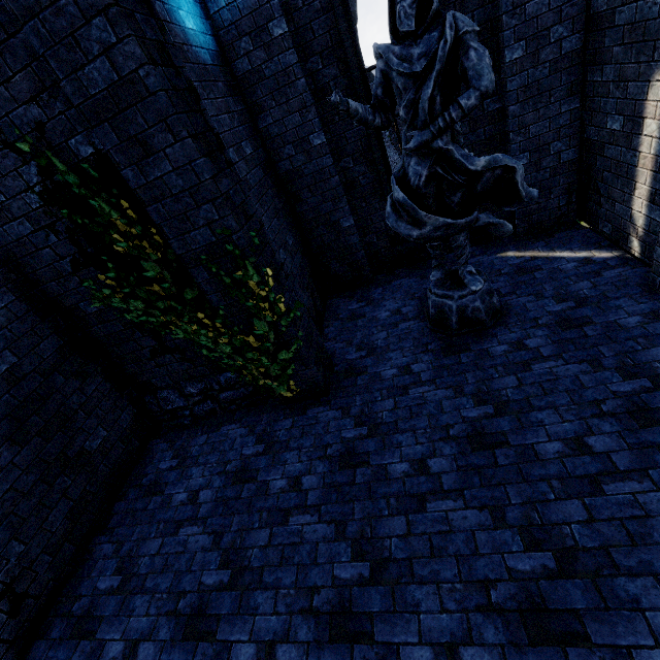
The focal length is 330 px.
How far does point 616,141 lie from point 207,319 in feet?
20.3

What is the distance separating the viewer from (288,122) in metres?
5.43

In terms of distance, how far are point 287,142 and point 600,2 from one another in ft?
14.9

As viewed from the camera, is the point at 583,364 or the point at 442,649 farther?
the point at 583,364

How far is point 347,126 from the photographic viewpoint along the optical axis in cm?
565

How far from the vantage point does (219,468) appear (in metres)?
4.60

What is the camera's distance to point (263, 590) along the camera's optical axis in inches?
125

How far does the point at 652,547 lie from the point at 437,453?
170 centimetres

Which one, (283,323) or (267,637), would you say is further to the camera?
(283,323)

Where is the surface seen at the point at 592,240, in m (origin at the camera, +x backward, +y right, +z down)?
(-5.48, 4.36, -1.48)

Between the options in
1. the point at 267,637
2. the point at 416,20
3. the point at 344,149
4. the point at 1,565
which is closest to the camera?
the point at 267,637

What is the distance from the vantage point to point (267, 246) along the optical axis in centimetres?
412

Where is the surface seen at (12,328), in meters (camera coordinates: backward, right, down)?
(-4.20, -4.03, -0.02)

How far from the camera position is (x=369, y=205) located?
252 inches

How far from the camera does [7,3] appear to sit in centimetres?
253

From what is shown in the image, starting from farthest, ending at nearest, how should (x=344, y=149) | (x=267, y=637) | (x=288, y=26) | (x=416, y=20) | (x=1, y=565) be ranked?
(x=344, y=149), (x=288, y=26), (x=1, y=565), (x=416, y=20), (x=267, y=637)

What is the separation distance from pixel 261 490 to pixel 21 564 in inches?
107

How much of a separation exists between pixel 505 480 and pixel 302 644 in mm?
2283

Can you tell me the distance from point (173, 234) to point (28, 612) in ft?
14.7

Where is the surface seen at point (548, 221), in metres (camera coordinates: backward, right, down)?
(-6.06, 4.01, -2.00)

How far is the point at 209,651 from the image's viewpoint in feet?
9.70

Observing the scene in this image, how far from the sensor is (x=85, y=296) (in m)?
4.51

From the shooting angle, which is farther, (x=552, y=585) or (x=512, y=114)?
(x=512, y=114)
